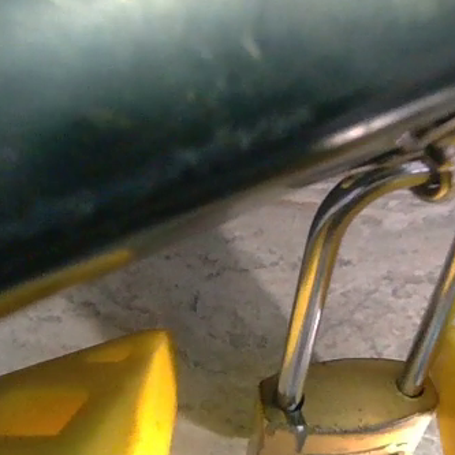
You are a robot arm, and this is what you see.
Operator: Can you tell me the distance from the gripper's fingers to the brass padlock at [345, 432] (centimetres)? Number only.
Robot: 1.4
